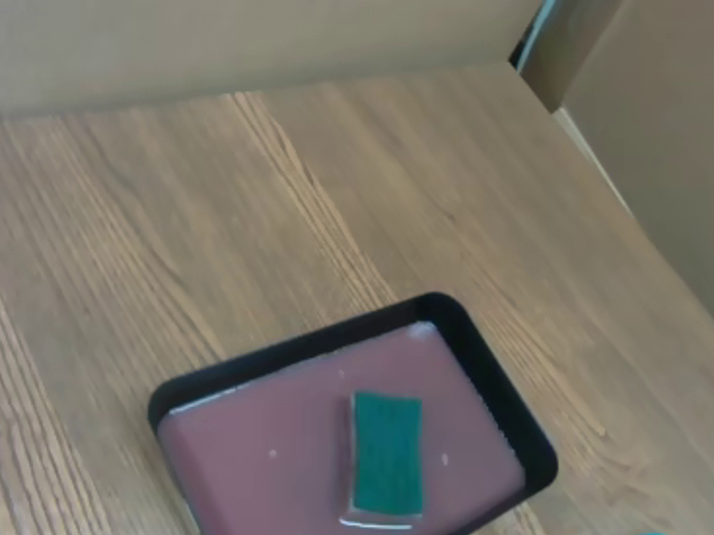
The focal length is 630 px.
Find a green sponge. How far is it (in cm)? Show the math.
Position in the image: (386, 415)
Edge pixels: (386, 514), (389, 397)
Apparent span = √((389 − 386)² + (514 − 397)²) = 117 px
Physical span ≈ 8.8 cm
Distance = focal length × physical span / apparent span = 630 × 8.8 / 117 = 47.4 cm
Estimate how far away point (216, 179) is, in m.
0.562
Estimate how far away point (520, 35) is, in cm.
85.6
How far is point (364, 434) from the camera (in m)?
0.464
